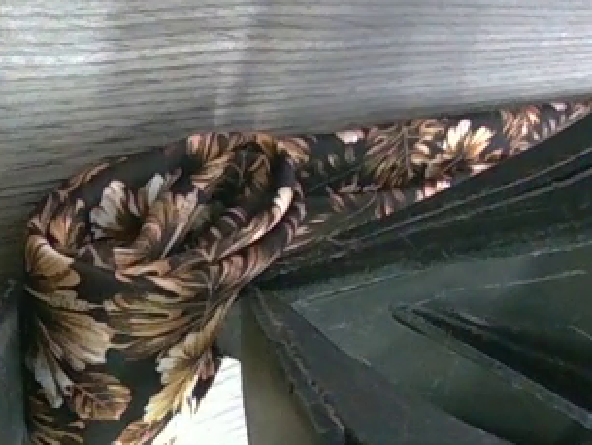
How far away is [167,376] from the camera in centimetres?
13.5

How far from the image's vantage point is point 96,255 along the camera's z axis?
12.5 centimetres

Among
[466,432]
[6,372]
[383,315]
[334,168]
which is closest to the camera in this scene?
[466,432]

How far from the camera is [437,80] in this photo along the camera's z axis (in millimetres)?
213

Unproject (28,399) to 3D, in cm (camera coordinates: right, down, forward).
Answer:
(-4.4, 2.9, 13.4)

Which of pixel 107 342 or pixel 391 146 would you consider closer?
pixel 107 342

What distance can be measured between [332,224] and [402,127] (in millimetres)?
33

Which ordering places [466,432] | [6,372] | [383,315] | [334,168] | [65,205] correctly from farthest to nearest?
[334,168] → [383,315] → [65,205] → [6,372] → [466,432]

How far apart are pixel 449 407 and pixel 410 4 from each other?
0.286 ft

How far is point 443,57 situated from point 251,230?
91 millimetres

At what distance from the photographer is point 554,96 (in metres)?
0.266

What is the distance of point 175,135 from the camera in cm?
15.5

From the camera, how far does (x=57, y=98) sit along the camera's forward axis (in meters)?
0.131

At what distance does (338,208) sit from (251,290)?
0.057 m

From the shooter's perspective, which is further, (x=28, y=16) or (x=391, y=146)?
(x=391, y=146)

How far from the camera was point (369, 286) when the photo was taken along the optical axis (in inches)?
5.83

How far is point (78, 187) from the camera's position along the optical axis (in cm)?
13.4

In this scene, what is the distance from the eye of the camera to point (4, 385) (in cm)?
10.5

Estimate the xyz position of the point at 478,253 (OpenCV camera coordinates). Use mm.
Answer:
(28, 5, 140)

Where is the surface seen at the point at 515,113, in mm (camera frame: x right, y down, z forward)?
(59, -30, 245)

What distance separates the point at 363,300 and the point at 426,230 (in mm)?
16

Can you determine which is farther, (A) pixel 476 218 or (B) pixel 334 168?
(B) pixel 334 168
